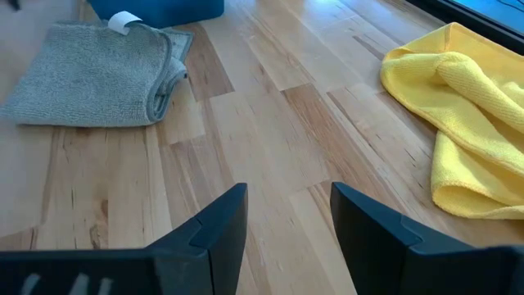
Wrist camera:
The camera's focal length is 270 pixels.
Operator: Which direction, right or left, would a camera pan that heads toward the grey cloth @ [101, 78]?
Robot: left
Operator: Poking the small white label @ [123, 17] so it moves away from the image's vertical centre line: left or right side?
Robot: right
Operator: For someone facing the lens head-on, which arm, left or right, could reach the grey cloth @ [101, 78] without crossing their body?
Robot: right
